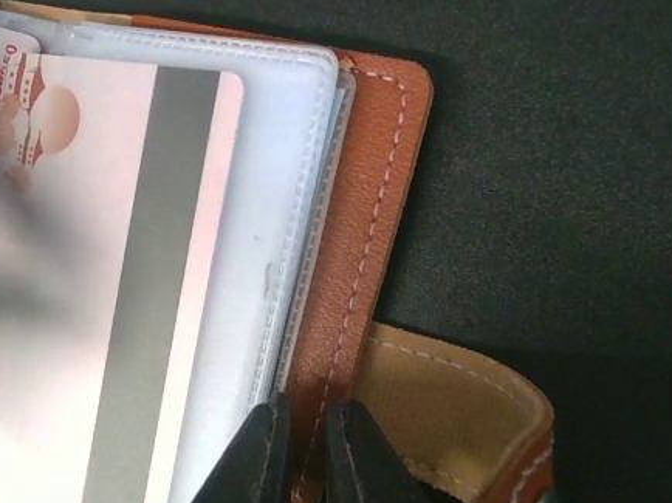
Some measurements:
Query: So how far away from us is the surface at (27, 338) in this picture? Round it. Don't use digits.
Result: Eleven centimetres
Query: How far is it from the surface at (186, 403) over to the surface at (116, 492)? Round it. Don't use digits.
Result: Two centimetres
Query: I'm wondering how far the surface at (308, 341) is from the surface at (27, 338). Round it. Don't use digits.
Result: Five centimetres
